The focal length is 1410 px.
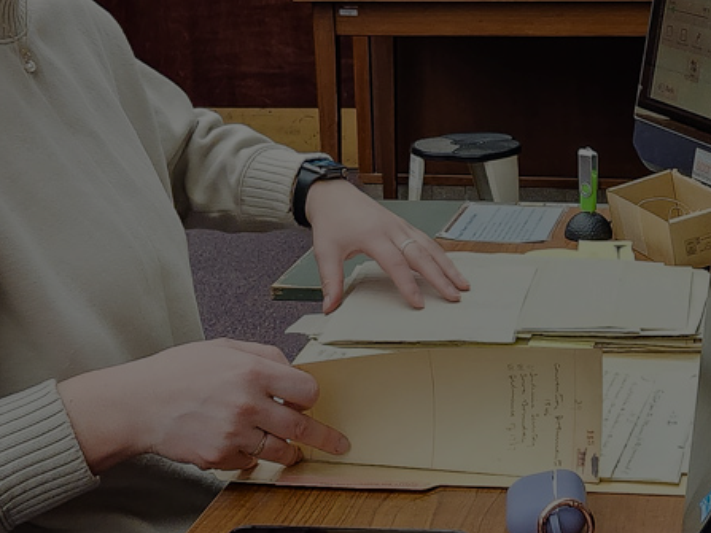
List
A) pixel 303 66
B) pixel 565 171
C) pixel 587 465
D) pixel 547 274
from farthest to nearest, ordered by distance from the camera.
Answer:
pixel 303 66, pixel 565 171, pixel 547 274, pixel 587 465

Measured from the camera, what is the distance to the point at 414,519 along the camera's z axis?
99cm

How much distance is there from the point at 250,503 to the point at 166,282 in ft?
0.96

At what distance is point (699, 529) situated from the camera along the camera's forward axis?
2.35ft

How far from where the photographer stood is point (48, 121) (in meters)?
1.20

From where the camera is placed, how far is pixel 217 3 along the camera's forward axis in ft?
15.4

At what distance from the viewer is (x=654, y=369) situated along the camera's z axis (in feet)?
3.88

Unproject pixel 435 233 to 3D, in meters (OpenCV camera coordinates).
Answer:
(0.09, -0.04, 1.67)

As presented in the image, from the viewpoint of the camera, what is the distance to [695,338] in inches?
48.1

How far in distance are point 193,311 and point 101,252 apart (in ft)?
0.57

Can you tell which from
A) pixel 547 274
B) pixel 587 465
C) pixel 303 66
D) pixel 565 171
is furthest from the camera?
pixel 303 66

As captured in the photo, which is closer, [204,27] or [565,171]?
[565,171]

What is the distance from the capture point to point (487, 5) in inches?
109

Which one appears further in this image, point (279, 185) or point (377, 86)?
point (377, 86)

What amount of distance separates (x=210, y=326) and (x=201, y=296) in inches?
9.2

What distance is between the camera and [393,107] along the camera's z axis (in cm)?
365

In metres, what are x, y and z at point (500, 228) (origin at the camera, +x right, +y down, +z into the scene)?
(0.17, -0.04, 1.66)

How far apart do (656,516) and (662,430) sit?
0.38ft

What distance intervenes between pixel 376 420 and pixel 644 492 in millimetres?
203

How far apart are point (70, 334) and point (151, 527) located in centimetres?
17

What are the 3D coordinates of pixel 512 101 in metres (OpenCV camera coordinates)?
(0.41, -0.43, 3.63)

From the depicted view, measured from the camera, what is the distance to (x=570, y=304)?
1255mm

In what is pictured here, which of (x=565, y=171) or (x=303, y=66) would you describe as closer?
(x=565, y=171)
